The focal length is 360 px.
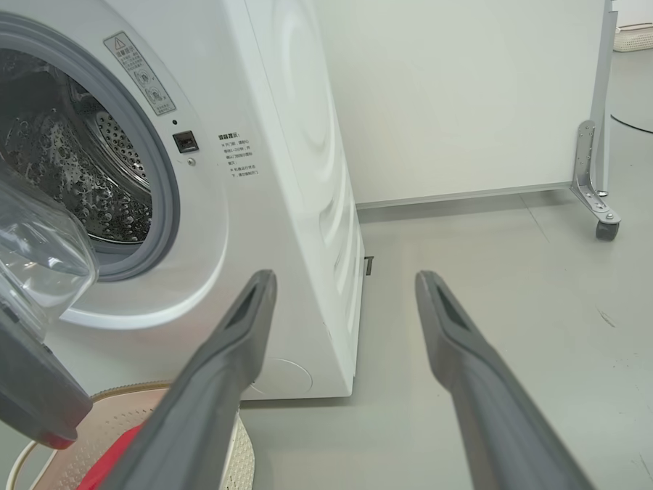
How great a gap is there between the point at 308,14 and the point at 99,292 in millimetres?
524

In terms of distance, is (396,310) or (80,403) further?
(396,310)

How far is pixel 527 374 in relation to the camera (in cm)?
55.3

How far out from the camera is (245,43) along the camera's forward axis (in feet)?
1.023

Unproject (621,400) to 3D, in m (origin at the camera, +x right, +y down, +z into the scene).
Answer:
(0.418, 0.220, 0.487)

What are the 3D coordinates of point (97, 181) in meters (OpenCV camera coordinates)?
(-0.446, -0.123, 0.695)

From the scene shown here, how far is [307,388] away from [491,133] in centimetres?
71.3

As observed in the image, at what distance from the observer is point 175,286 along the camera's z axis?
48.5cm

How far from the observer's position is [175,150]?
1.233ft

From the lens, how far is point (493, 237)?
2.894 feet

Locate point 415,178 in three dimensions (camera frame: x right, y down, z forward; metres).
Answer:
(0.235, -0.174, 0.945)

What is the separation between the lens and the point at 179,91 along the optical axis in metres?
0.336

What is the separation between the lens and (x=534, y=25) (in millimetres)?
716

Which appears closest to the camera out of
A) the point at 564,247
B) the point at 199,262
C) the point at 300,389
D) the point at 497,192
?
the point at 199,262

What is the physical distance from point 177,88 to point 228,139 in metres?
0.064

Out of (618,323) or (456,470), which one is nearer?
(456,470)

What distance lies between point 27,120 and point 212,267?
1.372ft

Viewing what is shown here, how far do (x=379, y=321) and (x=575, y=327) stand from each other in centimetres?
34.5

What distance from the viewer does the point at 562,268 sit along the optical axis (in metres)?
0.738

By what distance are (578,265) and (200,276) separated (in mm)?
743

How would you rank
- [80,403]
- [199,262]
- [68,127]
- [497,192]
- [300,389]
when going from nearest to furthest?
[80,403]
[199,262]
[300,389]
[68,127]
[497,192]

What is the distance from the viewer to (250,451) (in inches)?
19.60

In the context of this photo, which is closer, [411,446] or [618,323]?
[411,446]
